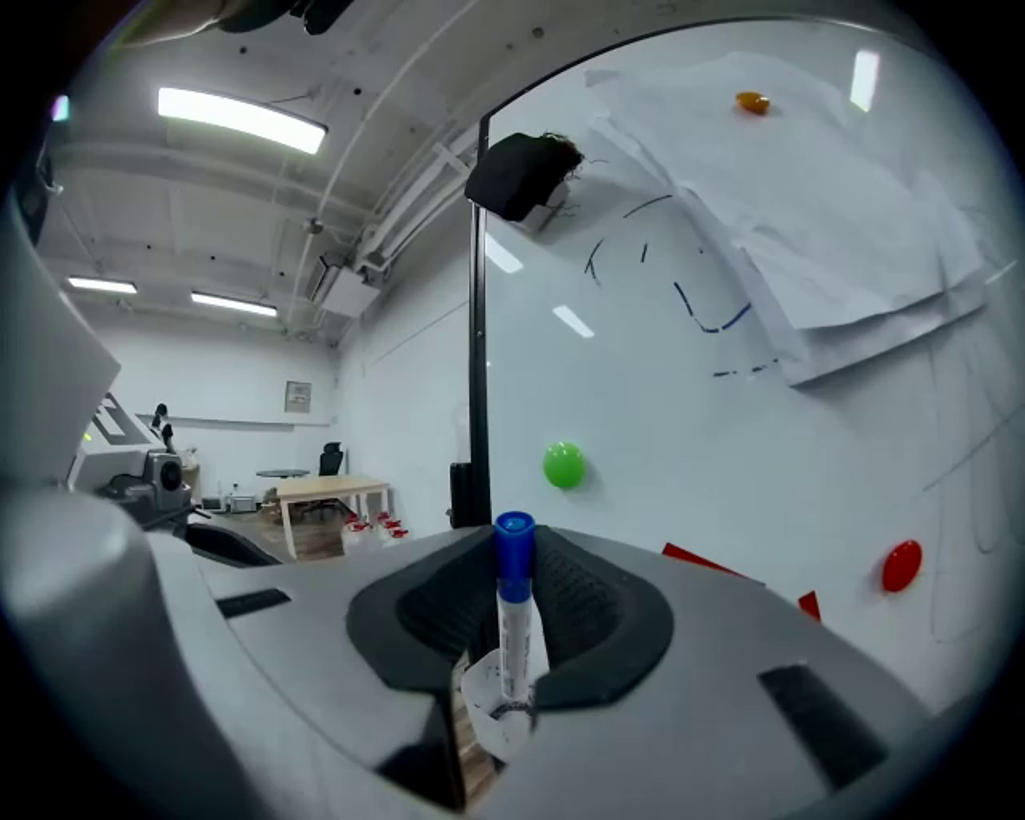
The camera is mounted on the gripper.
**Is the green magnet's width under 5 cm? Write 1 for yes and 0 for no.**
1

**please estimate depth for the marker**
approximately 10.3 cm

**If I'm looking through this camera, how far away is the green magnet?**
approximately 14.4 cm

